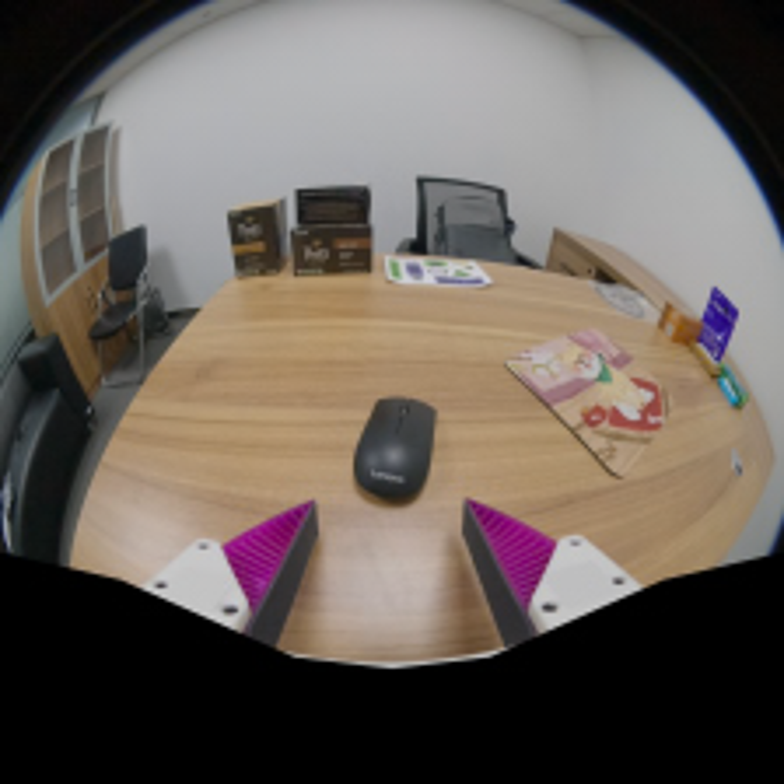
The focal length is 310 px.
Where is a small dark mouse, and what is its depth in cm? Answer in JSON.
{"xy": [397, 446], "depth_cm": 22.9}
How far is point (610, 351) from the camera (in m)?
0.402
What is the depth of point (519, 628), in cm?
6.2
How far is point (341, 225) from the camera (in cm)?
47.5
